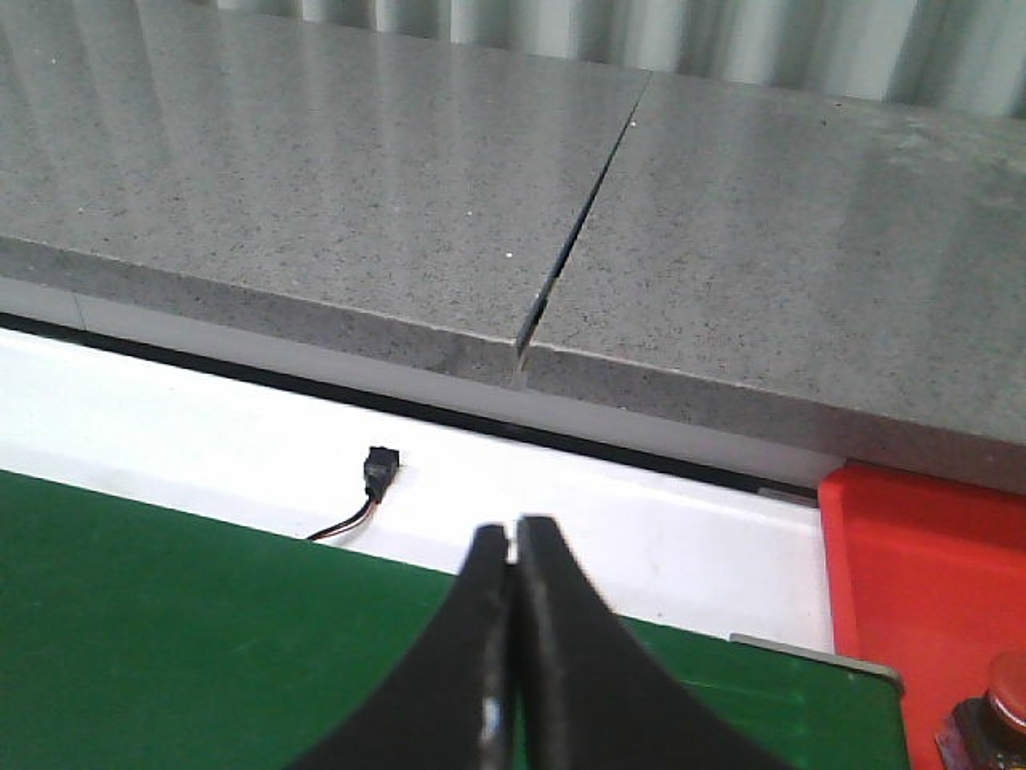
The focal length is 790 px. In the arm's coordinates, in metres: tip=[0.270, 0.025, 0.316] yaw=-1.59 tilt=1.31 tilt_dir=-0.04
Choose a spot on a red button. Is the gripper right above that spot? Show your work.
Red button: at (1001, 695)
Going straight down, the gripper lands: below the image
Gap right in the image ≈ 0.236 m
Gap up in the image ≈ 0.132 m
Image right, in the arm's axes = (cos(yaw), sin(yaw)) = (cos(-1.59), sin(-1.59)) = (-0.019, -1.000)
Image up, in the arm's axes = (-sin(yaw), cos(yaw)) = (1.000, -0.019)
Move = gap right * image right + gap up * image up = 0.236 * (-0.019, -1.000) + 0.132 * (1.000, -0.019) = (0.128, -0.239) m
Target = tip + move = (0.270, 0.025) + (0.128, -0.239) = (0.398, -0.214) m
Length of the move = sqrt(0.128^2 + (-0.239)^2) = 0.271 m
Lined up (within 0.02 m)? 0.271 >= 0.02, so no
